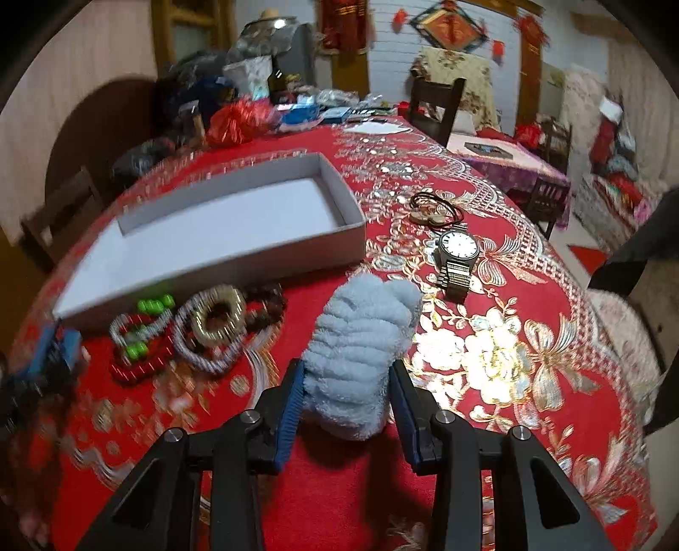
Seen from the camera, the fluffy light-blue scrunchie at pixel (360,331) lies at a depth of 11.3 centimetres.
The camera is separated from the metal wristwatch at pixel (458,249) by 18.9 centimetres.
Point (345,294) appears at a camera distance of 12.7 centimetres.
The picture puts point (526,188) at a depth of 138.2 centimetres.
In camera coordinates, point (128,206) has a depth of 41.2 centimetres.
Subtracting the depth of point (266,462) from that of point (147,287) gives 9.7 centimetres.
